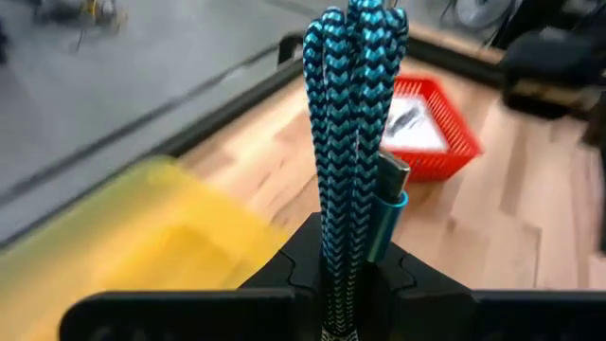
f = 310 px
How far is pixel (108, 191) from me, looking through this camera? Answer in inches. The camera is 11.4 inches from pixel (108, 191).
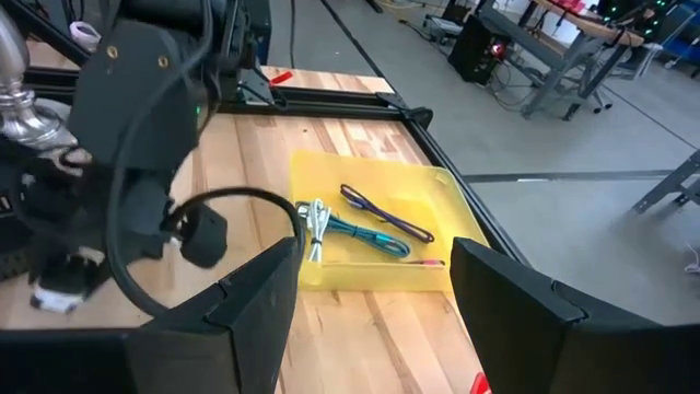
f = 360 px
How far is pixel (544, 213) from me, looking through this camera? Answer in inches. The camera is 87.6 inches from pixel (544, 213).
